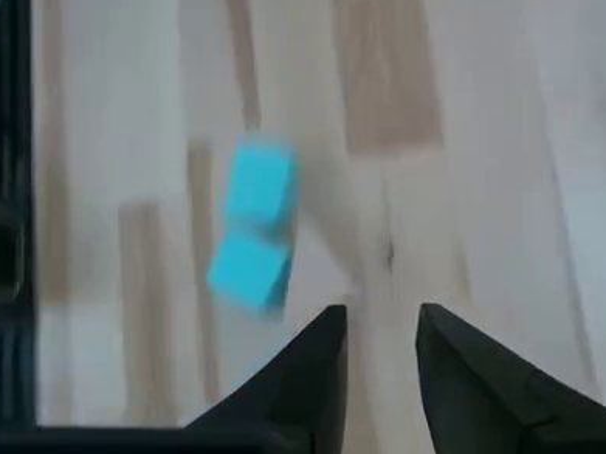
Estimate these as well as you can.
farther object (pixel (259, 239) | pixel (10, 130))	Pixel (10, 130).
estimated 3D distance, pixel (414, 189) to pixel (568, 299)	8.0 cm.
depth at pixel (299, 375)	7.2 cm.
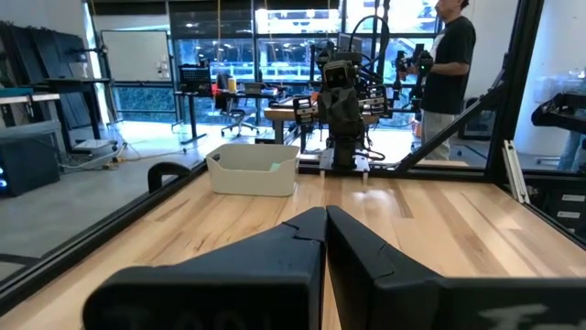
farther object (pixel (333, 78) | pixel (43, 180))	Pixel (43, 180).
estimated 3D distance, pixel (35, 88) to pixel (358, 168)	406.1 cm.
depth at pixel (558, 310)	3.5 cm.
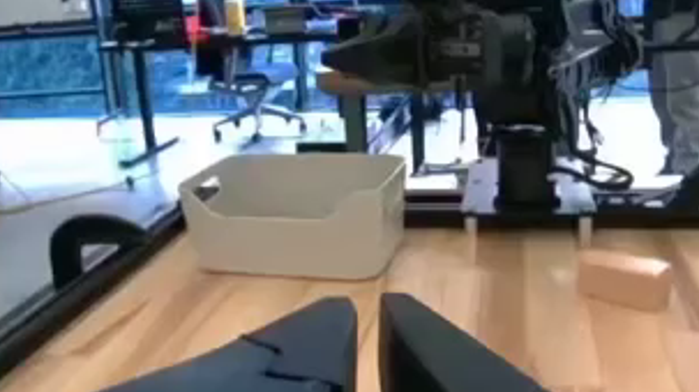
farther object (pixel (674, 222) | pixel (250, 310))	Pixel (674, 222).
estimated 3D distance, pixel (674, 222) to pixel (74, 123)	445.7 cm.
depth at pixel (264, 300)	62.1 cm.
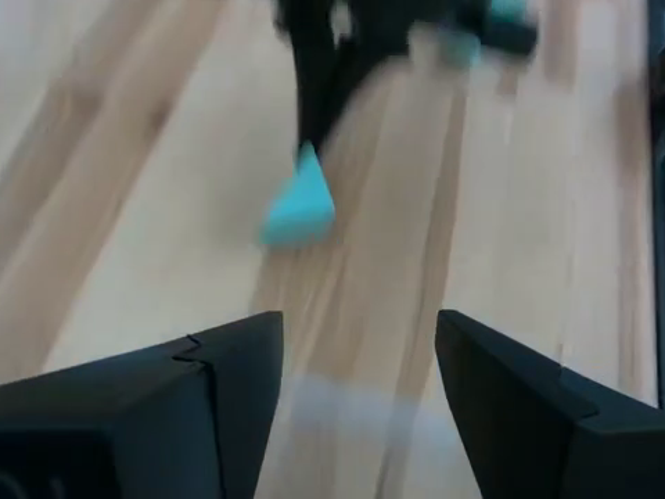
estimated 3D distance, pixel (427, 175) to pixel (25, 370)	25.1 cm.
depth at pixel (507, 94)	32.5 cm.
